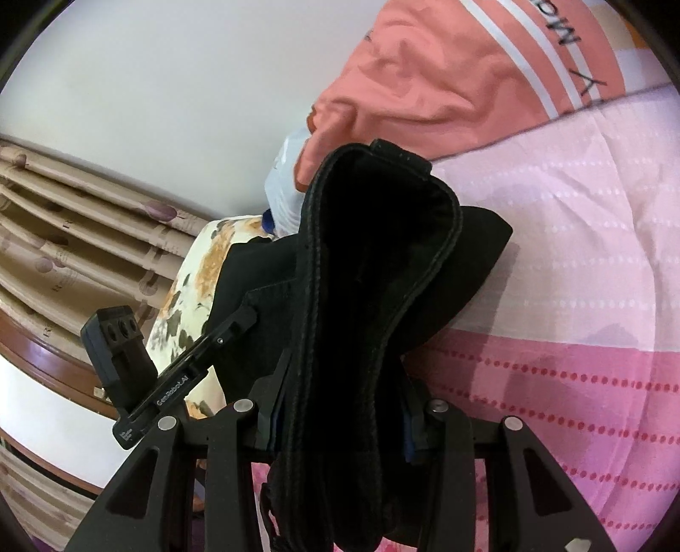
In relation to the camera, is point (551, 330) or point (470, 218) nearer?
point (551, 330)

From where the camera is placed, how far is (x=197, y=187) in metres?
0.683

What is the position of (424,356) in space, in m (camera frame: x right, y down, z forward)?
(0.052, 0.041, 0.150)

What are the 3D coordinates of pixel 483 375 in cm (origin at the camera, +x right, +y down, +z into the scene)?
(7.3, 4.4, 11.4)

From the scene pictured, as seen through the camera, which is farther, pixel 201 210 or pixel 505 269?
pixel 201 210

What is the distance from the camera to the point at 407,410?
0.258 ft

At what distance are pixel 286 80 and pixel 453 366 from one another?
413 millimetres

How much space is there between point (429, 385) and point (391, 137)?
0.198m

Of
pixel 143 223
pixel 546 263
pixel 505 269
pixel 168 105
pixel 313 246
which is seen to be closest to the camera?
pixel 313 246

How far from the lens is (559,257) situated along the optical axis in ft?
0.310

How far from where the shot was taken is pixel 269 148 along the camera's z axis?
1.532ft

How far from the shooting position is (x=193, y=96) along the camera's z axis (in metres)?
0.330

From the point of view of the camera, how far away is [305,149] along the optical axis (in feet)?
0.897

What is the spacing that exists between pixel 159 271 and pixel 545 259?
3.194ft

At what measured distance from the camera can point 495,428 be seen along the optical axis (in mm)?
68

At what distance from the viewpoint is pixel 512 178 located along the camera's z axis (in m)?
0.127

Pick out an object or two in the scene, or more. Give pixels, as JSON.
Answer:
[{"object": "pink bedsheet", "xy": [574, 297]}]

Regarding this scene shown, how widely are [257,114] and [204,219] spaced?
25.49 inches
